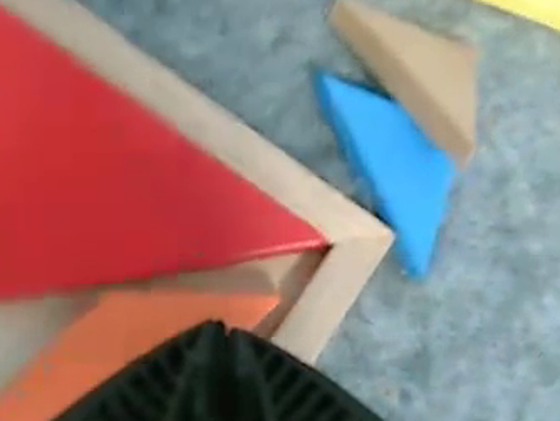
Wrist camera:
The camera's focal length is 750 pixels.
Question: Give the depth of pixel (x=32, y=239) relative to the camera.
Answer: 14.7 cm

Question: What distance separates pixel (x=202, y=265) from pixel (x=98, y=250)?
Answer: 2.1 cm

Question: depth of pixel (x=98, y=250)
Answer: 14.8 cm

